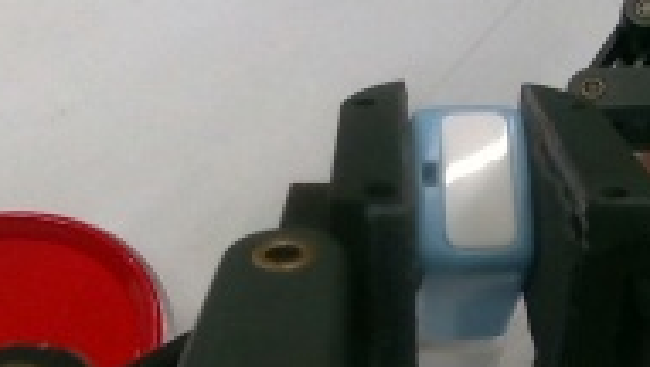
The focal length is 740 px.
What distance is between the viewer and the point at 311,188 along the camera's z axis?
9.9 centimetres

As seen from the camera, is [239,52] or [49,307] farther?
[239,52]

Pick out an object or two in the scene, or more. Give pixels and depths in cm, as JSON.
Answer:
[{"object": "small stamp block", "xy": [467, 232], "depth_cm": 9.8}]

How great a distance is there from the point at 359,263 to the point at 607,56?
101mm

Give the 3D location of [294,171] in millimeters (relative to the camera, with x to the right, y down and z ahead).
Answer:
(-9, -4, 247)

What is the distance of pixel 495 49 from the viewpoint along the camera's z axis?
30.8 cm

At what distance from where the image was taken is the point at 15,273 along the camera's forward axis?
0.196 metres

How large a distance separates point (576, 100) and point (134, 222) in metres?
0.153

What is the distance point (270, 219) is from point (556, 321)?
0.152 metres

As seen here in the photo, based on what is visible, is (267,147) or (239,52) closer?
(267,147)

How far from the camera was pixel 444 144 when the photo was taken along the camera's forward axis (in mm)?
105

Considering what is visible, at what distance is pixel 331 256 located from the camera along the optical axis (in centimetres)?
7.9

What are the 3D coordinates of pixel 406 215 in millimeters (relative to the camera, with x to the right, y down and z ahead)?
(10, 4, 84)

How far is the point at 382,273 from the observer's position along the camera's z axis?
86mm

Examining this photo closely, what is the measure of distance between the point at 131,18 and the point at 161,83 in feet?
0.117

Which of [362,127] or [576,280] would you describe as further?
[362,127]

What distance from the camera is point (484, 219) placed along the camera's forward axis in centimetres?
9.9

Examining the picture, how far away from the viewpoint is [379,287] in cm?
8.6
